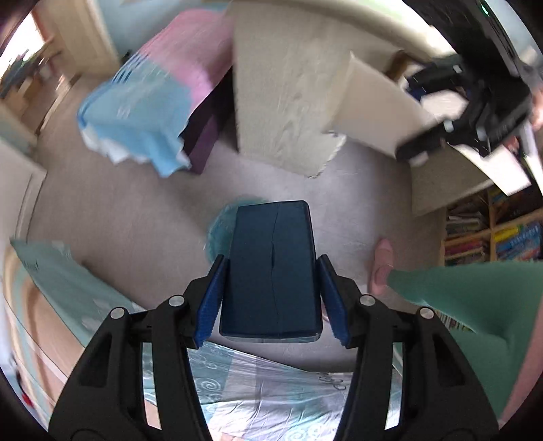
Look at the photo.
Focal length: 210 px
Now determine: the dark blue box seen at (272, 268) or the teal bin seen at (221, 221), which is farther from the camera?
the teal bin
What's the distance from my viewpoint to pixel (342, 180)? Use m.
0.889 m
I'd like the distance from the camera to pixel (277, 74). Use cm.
39.4 cm
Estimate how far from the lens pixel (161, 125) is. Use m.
0.430 m
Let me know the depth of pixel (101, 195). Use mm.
766 mm
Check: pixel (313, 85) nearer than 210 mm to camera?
no
